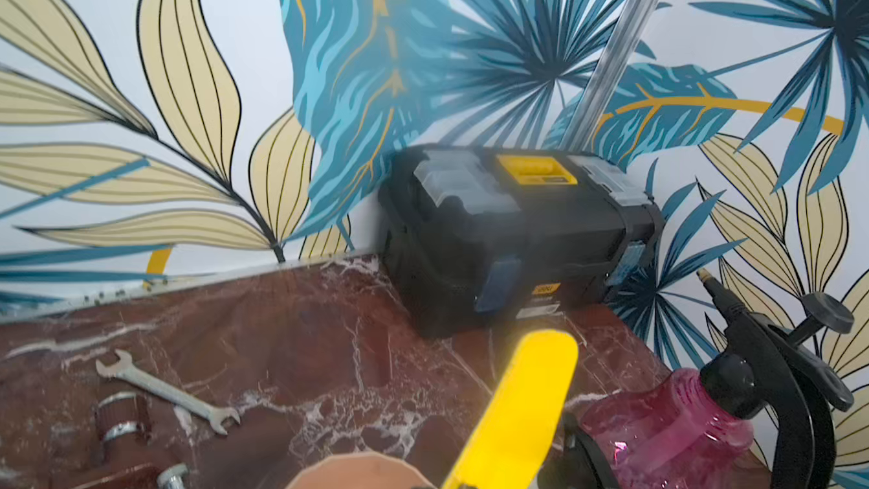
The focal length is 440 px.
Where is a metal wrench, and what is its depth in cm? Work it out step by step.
Location: (125, 370)
Edge pixels: (114, 364), (226, 419)
Size in the image = sqrt((226 - 114)^2 + (419 - 364)^2) = 125 px
True size: about 12.4 cm
Depth = focal length * true size / size in the image = 440 * 12.4 / 125 = 43.6 cm
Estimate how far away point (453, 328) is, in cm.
58.3
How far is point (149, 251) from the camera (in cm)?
51.2
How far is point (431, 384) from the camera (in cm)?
53.4
